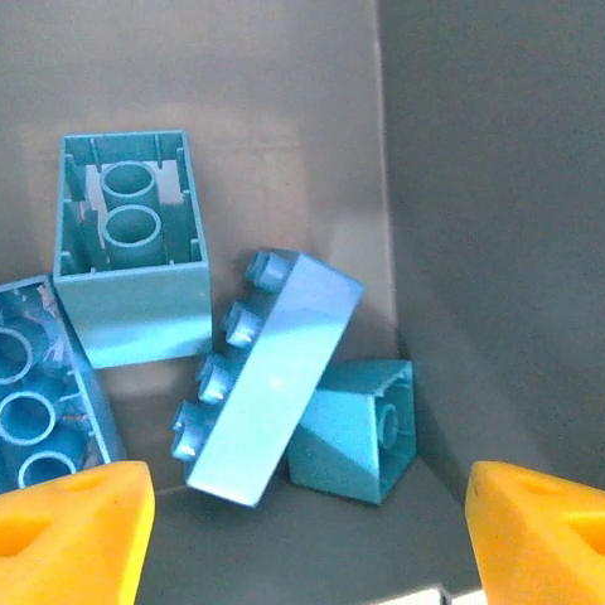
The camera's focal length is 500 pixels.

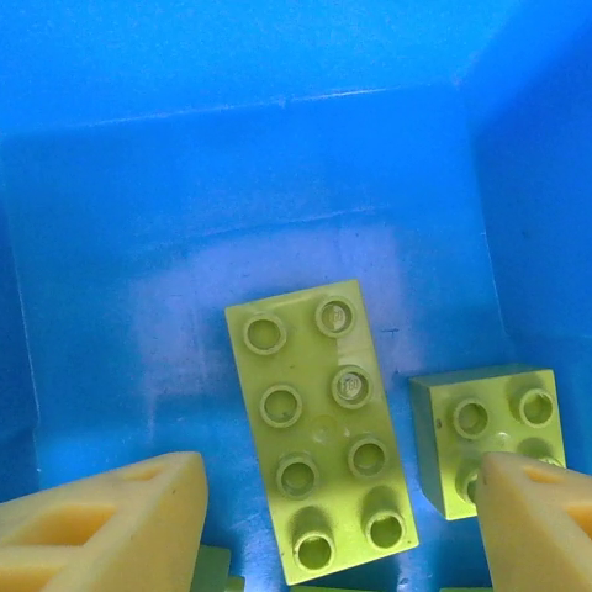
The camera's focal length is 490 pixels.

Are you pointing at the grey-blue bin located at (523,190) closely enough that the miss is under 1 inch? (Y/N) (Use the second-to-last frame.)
N
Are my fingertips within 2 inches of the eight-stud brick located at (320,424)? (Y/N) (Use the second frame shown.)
Y
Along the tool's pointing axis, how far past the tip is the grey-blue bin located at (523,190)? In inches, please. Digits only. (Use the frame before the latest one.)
1
